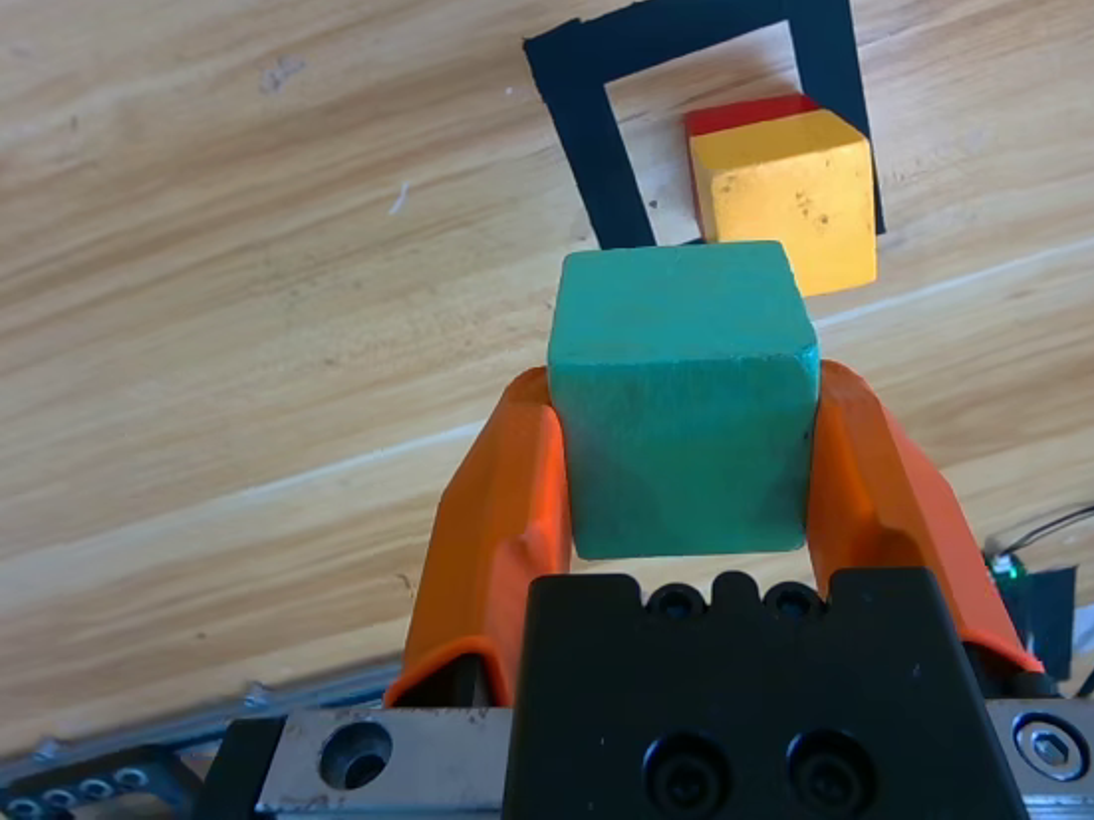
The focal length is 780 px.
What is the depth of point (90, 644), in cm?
36.8
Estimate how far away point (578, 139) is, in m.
0.264
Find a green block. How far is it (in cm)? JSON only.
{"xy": [682, 352], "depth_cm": 12.4}
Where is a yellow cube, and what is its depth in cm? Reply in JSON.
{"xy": [787, 179], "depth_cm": 19.3}
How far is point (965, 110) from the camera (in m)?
0.266
